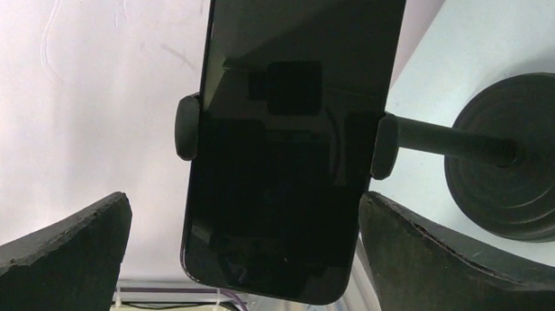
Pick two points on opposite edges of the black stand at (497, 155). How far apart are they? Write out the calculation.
Actual span ≈ 10.5 cm
Opposite edges: (497, 83), (497, 234)
Apparent span = 234 - 83 = 151 px
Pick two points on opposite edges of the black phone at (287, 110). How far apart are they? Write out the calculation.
Actual span ≈ 7.0 cm
Opposite edges: (197, 98), (377, 123)
Apparent span = sqrt((377 - 197)^2 + (123 - 98)^2) = 182 px
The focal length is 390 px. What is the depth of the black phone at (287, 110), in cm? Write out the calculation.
Distance = focal length * actual span / apparent span = 390 * 7.0 / 182 = 15.0 cm
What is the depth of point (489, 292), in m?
0.068
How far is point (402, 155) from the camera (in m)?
0.372
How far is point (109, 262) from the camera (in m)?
0.128
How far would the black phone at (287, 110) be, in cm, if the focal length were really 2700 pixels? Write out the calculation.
Distance = focal length * actual span / apparent span = 2700 * 7.0 / 182 = 103.8 cm
